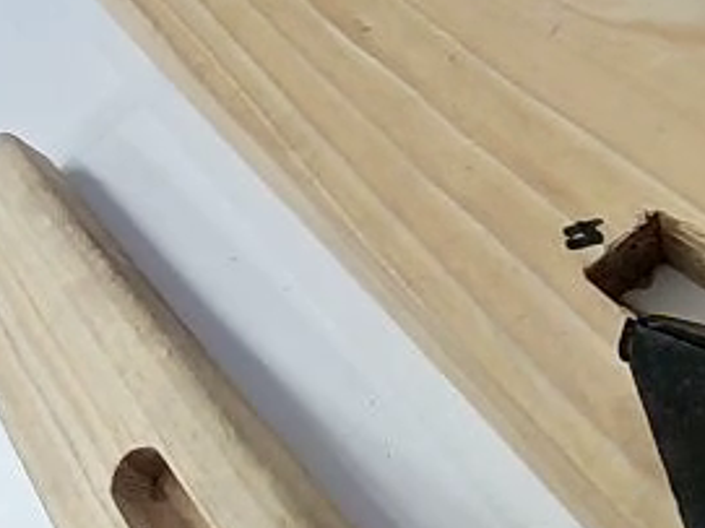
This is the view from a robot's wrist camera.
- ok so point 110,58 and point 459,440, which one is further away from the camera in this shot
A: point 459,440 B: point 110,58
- B
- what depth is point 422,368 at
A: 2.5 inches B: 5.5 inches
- B
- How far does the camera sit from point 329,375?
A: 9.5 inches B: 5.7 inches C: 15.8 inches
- B
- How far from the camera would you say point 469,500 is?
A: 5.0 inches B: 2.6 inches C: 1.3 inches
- A
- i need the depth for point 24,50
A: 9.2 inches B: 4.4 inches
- A
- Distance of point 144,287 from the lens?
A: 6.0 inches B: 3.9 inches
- A
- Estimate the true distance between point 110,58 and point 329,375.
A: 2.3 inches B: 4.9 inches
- B
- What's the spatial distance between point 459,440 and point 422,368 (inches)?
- 0.6 inches
